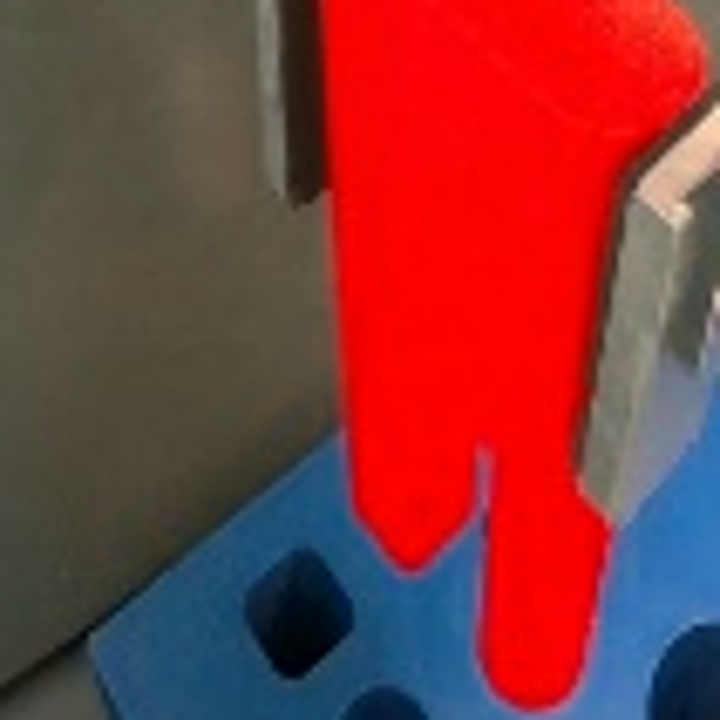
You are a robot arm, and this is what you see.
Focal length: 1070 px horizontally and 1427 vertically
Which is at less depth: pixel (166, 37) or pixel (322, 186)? pixel (322, 186)
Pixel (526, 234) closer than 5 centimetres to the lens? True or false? false
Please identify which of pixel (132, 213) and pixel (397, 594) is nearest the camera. pixel (397, 594)
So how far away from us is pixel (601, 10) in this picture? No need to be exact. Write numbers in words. twelve centimetres
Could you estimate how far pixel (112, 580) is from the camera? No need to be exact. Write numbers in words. thirty centimetres
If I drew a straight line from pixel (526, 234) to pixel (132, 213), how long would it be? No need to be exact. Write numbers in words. nineteen centimetres
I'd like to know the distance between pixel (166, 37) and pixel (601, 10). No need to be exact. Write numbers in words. nineteen centimetres
